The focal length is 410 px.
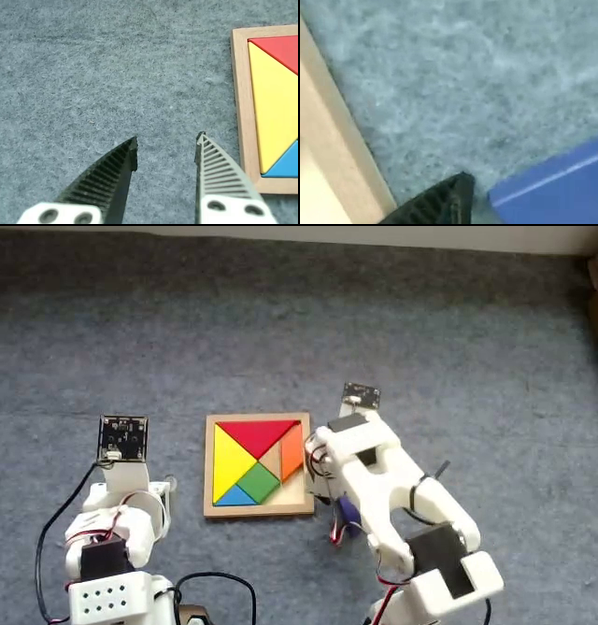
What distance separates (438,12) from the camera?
92mm

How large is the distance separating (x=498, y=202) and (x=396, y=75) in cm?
4.1

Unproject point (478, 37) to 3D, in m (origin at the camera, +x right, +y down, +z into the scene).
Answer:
(0.007, -0.017, 0.094)

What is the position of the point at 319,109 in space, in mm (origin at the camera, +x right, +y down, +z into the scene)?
(-28, -1, 95)

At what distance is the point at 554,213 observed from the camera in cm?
10.5

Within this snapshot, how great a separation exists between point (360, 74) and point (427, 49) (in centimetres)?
1.7

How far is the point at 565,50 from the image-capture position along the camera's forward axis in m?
0.093

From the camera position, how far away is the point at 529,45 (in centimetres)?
9.3

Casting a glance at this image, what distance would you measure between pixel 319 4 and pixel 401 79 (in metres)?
0.024

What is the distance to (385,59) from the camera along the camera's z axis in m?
0.098

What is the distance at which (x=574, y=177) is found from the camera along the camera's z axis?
0.329ft

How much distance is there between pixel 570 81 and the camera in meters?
0.097

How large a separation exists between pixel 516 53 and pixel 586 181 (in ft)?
0.120

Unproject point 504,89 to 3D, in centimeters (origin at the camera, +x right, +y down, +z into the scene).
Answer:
(1.3, -0.5, 9.9)

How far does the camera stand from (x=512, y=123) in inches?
4.05

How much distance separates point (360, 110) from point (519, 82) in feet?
0.129

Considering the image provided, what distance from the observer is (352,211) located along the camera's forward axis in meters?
0.108
